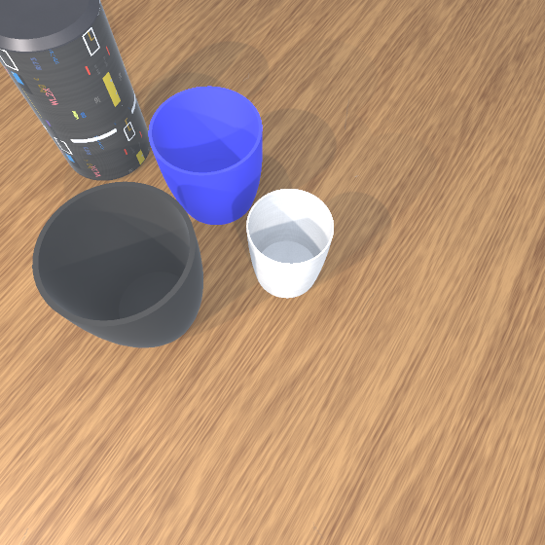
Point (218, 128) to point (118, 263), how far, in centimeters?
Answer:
11.9
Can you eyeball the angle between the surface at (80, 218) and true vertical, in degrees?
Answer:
1
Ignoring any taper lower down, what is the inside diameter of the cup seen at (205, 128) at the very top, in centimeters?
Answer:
6.6
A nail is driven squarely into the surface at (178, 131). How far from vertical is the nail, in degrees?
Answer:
87
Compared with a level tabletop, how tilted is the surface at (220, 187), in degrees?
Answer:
89
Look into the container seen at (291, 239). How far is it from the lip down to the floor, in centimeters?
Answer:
6.0
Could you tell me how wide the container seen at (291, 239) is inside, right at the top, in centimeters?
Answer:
4.8
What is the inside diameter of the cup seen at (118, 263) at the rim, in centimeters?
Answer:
7.4
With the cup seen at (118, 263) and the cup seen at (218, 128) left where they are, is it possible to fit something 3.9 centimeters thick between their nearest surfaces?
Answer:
no
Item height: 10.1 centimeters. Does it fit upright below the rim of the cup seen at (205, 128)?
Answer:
no
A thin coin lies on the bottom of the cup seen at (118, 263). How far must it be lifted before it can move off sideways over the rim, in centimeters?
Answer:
8.6
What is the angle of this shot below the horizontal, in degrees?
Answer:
67
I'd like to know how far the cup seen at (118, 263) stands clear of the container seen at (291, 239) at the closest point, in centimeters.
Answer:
2.8
